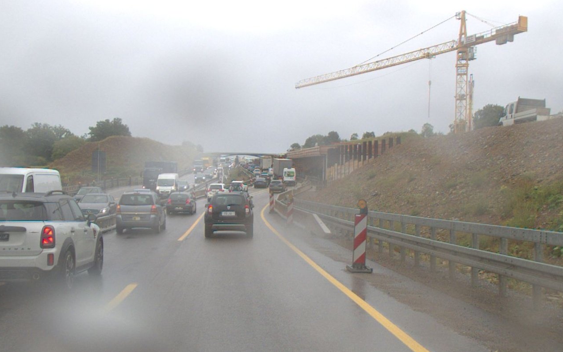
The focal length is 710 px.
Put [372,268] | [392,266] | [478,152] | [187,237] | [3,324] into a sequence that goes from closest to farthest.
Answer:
1. [3,324]
2. [372,268]
3. [392,266]
4. [187,237]
5. [478,152]

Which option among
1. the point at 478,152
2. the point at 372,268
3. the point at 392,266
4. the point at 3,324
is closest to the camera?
the point at 3,324

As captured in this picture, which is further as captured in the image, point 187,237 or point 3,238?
point 187,237

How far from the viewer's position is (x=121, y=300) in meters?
10.6

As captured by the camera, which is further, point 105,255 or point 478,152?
point 478,152

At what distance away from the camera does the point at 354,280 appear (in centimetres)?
1547

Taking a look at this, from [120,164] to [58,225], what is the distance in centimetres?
1708

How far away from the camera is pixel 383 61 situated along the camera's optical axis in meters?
15.4

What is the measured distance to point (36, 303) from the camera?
10.2 m

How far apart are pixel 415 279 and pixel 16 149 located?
8614mm

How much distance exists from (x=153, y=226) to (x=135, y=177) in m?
1.93

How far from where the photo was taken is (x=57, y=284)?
10.4 meters

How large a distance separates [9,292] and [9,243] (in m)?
0.69

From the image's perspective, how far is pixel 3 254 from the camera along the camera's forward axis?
401 inches

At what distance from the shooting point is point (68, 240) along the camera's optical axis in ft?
36.2

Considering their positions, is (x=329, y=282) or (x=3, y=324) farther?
(x=329, y=282)

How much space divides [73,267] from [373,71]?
786cm

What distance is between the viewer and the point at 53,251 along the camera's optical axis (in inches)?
412

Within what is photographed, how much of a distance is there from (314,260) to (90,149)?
6433mm

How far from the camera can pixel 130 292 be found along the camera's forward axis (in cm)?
1147

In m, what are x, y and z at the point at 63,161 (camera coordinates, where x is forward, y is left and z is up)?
(10.52, 3.25, 0.20)

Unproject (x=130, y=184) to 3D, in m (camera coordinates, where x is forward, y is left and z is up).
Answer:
(27.14, 5.81, -0.31)

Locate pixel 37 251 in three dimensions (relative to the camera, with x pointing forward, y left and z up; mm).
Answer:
(10283, 3591, -1060)
